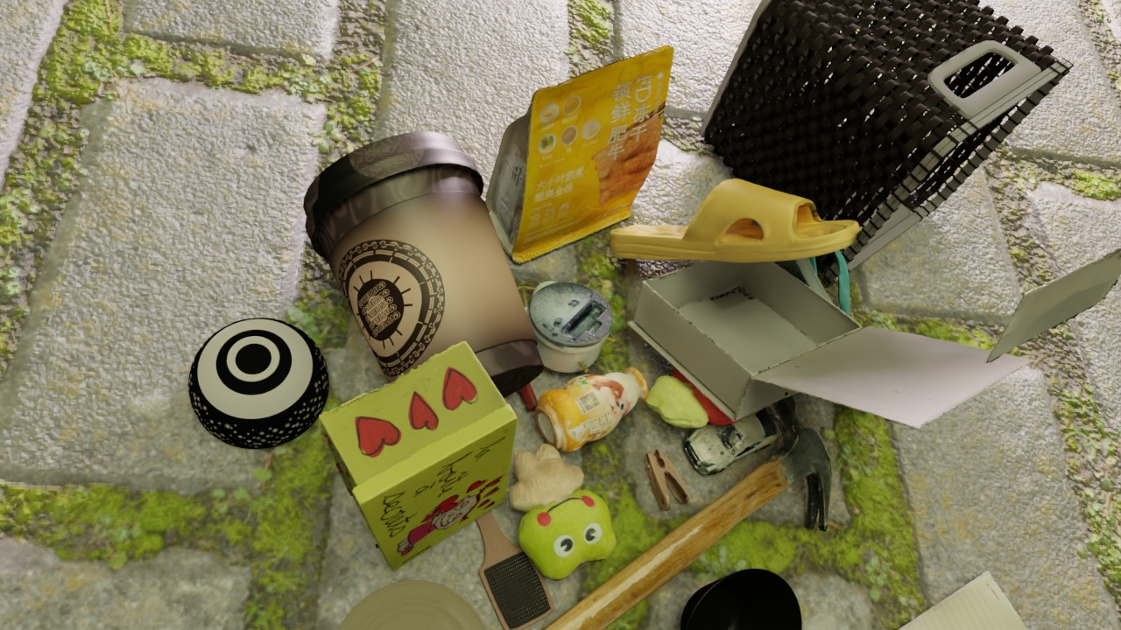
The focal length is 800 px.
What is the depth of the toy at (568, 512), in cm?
72.3
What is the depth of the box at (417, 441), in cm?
62.5
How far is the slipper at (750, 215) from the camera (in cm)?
80.7
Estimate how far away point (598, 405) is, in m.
0.738
